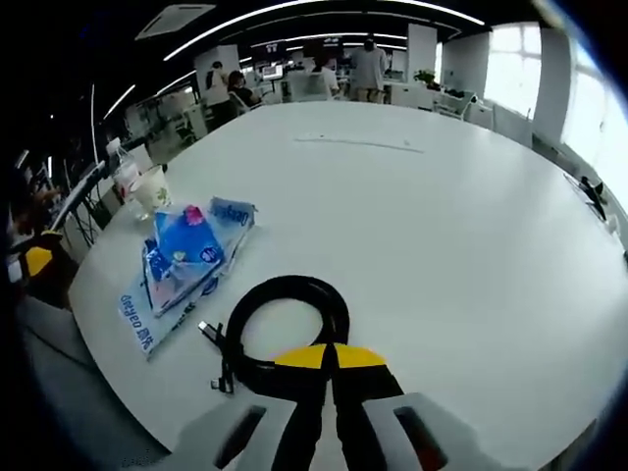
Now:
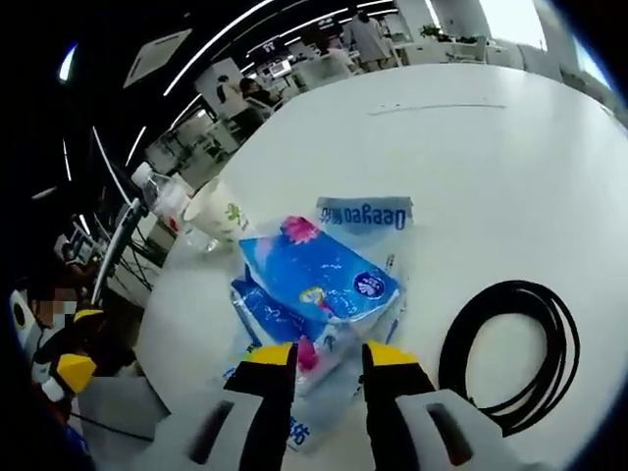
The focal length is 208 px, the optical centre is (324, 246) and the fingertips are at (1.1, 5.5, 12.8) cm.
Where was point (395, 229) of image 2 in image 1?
[240, 225]
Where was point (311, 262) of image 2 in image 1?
[189, 236]
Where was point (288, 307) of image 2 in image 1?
[166, 259]
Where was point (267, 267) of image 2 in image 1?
[165, 233]
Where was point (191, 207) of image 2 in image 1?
[138, 182]
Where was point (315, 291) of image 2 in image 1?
[182, 253]
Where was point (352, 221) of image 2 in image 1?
[221, 215]
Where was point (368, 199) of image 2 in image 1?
[233, 202]
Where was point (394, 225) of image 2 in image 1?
[241, 222]
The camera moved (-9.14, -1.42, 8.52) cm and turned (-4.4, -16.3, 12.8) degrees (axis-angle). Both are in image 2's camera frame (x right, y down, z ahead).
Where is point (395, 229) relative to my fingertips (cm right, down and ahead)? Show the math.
Same point in image 1: (240, 225)
Lens distortion: too large to triangulate
Depth by eye: about 15.6 cm
Right of the camera: about 5.6 cm
Down from the camera: about -1.4 cm
Offset = (right, down, depth) - fingertips = (5.6, -1.4, 15.6) - (1.1, 5.5, 12.8) = (4.5, -6.9, 2.8) cm
Is that point where the fingertips would close? no
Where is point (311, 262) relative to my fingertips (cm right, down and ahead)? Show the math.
Same point in image 1: (189, 236)
Lens distortion: too large to triangulate
Depth by eye: about 17.2 cm
Right of the camera = (x - centre x) * depth / focal length = (311 - 324) * 17.2 / 208 = -1.1 cm
Down from the camera = (y - centre y) * depth / focal length = (262 - 246) * 17.2 / 208 = 1.3 cm
Offset = (right, down, depth) - fingertips = (-1.1, 1.3, 17.2) - (1.1, 5.5, 12.8) = (-2.2, -4.2, 4.4) cm
Is that point where the fingertips would close? no
